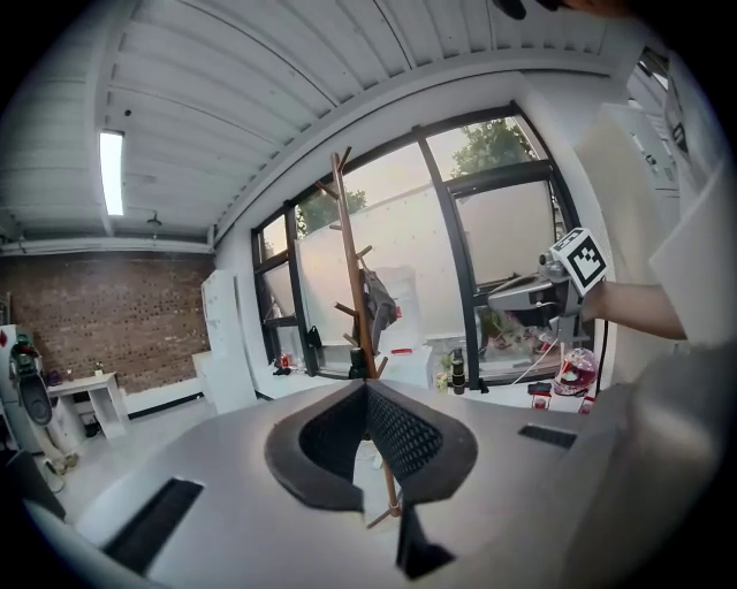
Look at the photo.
### Guess how far the spot at pixel (247, 350) is from the lens. I need it in m. Tell me briefly.
Approximately 2.11 m.

### Guess how far the spot at pixel (251, 204) is from the lens. I need it in m. Tell me briefly.
Approximately 1.94 m.

### Guess how far the spot at pixel (447, 311) is from the lens. I need it in m. Tell me briefly.
Approximately 1.28 m.

